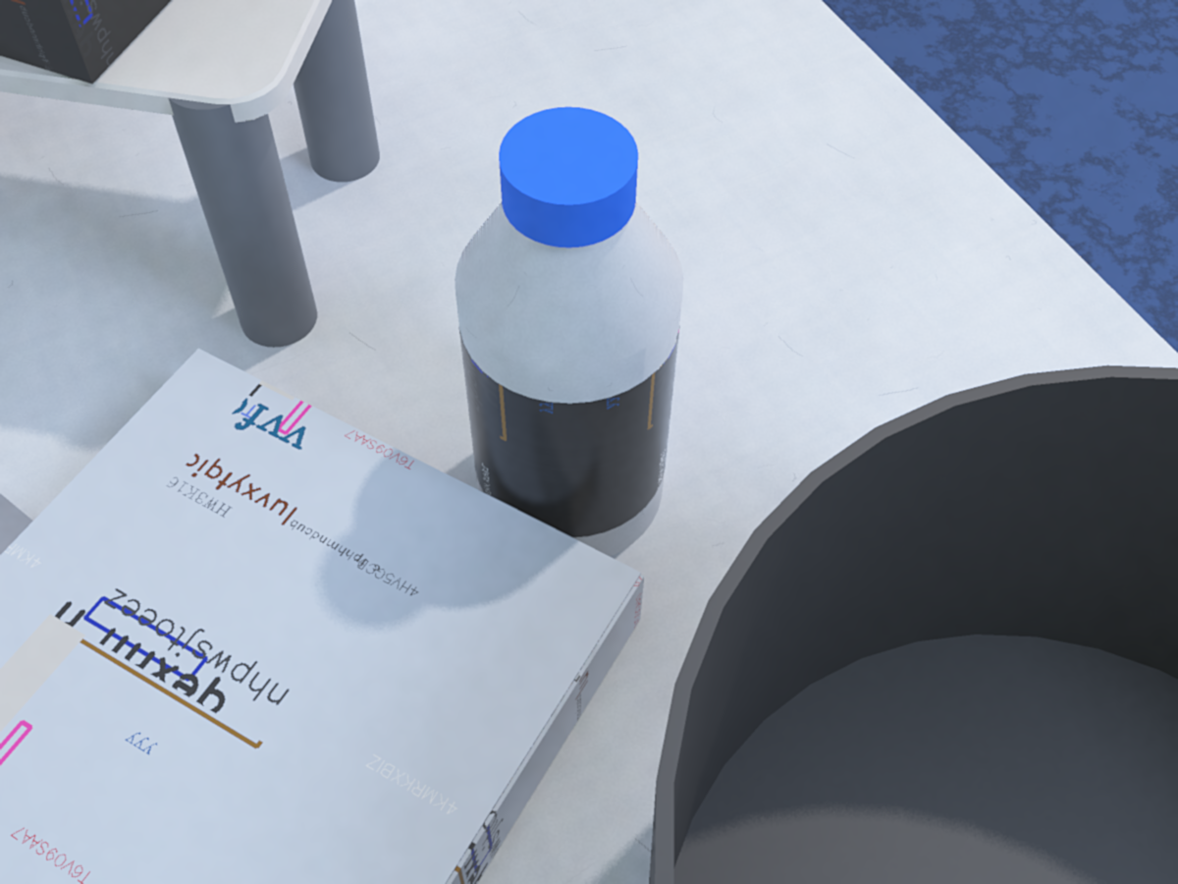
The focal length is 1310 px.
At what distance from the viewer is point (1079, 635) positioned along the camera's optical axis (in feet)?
1.144

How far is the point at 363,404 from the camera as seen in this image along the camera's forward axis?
0.403m

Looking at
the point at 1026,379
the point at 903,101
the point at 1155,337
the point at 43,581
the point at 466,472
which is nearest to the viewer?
the point at 1026,379

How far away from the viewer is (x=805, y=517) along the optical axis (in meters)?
0.255

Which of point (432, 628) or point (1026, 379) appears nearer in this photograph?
point (1026, 379)

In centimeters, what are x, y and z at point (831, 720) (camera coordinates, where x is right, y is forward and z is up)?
(6.3, 34.0, -7.2)

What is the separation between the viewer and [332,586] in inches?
13.25

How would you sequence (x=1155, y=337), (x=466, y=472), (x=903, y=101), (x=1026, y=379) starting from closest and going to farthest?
(x=1026, y=379), (x=466, y=472), (x=1155, y=337), (x=903, y=101)

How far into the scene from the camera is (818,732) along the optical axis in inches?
13.31

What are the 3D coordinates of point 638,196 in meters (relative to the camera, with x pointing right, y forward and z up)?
(0.017, 0.455, 0.085)

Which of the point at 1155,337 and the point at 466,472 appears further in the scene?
the point at 1155,337

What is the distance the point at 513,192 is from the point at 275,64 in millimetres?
106

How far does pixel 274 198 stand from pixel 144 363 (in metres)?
0.079

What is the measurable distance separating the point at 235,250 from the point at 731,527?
16.5cm

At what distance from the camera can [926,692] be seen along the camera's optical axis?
1.130 ft

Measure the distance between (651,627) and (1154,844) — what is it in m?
0.137

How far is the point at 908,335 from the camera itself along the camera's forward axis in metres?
0.421

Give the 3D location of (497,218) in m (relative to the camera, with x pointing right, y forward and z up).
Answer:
(-0.021, 0.296, 0.051)

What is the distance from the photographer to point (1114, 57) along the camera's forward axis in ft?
5.471

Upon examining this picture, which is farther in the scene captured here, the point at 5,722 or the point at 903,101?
the point at 903,101

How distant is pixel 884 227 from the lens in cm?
44.7

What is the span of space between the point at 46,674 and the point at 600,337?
0.527 ft
